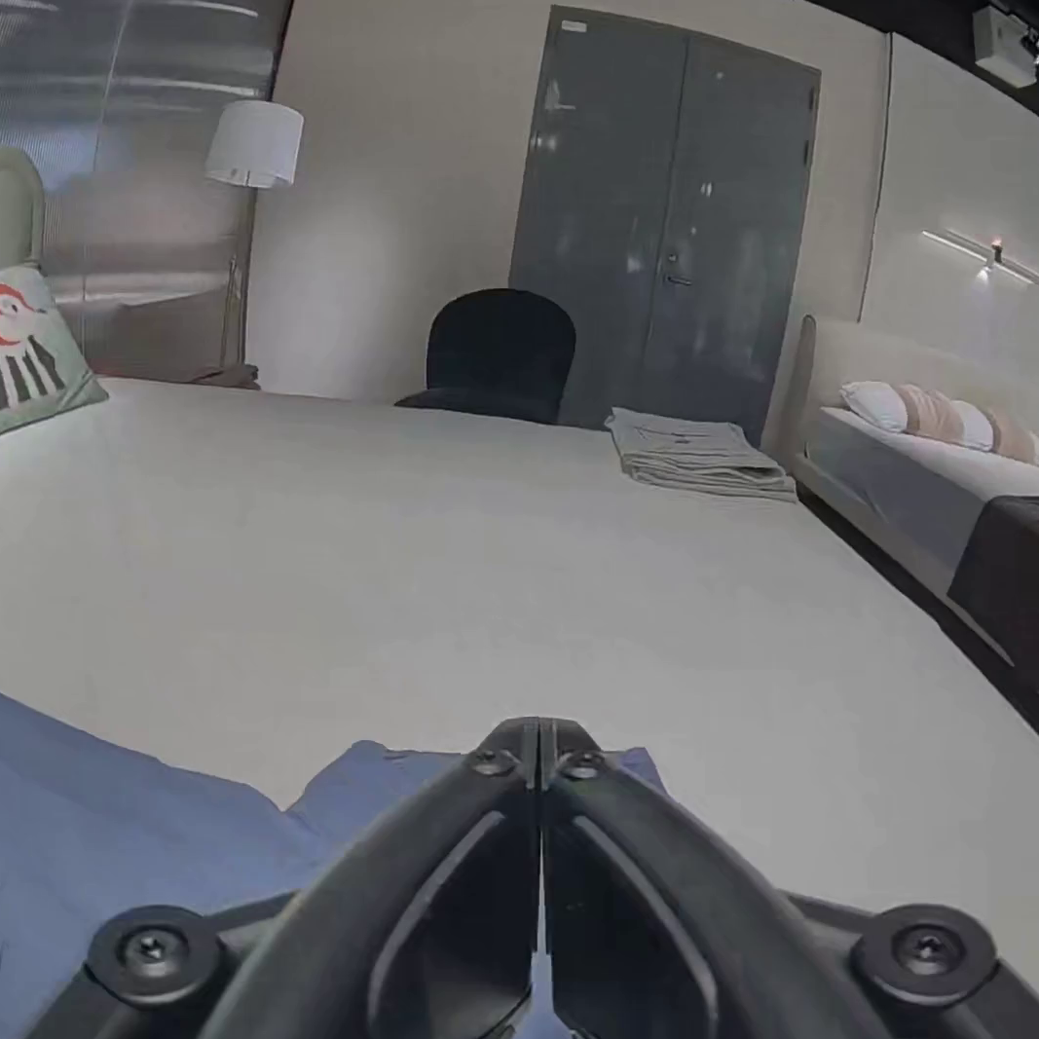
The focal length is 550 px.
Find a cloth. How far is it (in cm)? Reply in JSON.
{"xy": [674, 454], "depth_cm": 96.3}
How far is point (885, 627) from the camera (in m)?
0.53
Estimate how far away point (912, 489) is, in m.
1.70
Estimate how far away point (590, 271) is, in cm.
253.3
